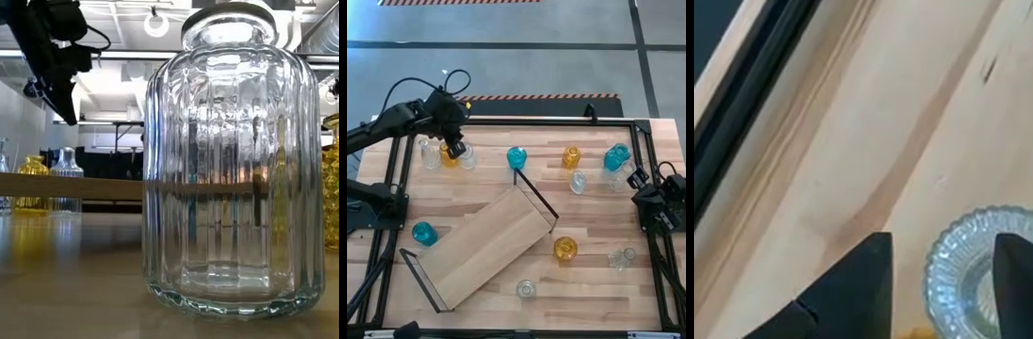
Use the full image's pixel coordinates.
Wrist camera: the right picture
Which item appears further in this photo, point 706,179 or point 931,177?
point 706,179

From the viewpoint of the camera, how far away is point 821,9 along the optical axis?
1.041 feet

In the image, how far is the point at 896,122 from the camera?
0.970 feet

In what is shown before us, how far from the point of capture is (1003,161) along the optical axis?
27.9 centimetres

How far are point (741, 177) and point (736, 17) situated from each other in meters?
0.095

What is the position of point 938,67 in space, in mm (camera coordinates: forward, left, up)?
(296, -42, 56)

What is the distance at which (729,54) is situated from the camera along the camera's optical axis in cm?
31.1

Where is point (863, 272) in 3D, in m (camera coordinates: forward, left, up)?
(0.084, 0.000, -0.016)

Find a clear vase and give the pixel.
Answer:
[985,279]

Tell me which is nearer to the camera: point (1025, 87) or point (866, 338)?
point (866, 338)

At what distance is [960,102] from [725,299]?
6.58 inches

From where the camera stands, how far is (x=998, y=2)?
0.294 meters

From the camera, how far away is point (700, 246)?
31.0 cm

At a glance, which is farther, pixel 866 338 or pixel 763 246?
pixel 763 246

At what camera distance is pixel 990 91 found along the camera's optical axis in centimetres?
28.7

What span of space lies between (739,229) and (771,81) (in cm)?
8.6

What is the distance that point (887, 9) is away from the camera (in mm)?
308

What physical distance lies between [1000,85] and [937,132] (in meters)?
0.042
